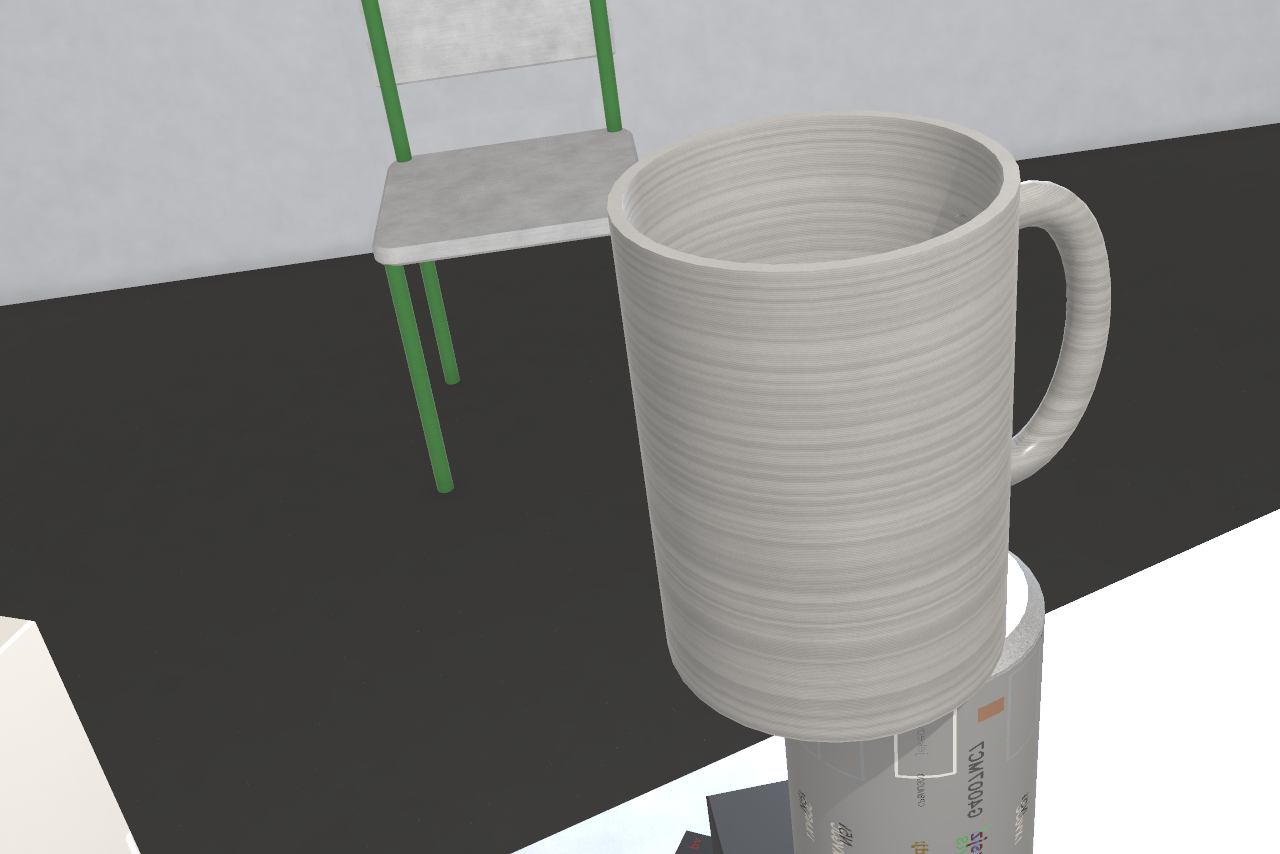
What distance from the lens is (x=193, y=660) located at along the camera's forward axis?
2035 mm

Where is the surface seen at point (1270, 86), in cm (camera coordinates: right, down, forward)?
(150.0, -81.0, 323.9)

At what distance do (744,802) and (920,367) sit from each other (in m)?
0.28

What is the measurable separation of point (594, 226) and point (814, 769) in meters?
1.81

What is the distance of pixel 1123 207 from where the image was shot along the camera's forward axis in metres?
2.99

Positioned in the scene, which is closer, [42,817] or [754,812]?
[42,817]

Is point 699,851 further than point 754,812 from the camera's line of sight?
Yes

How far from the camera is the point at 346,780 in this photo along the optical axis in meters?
1.79

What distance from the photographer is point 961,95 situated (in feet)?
10.45

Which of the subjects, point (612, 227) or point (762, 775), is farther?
point (762, 775)

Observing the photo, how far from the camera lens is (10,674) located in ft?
1.05

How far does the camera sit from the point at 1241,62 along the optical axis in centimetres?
320.2

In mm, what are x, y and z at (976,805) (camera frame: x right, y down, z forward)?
(82, 93, 333)

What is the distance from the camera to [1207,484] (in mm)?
2111

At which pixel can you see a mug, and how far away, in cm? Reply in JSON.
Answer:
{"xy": [840, 406], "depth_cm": 25.0}

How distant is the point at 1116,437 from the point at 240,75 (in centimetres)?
200.8

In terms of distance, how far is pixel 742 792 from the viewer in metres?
0.49

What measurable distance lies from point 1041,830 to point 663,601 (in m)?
0.34
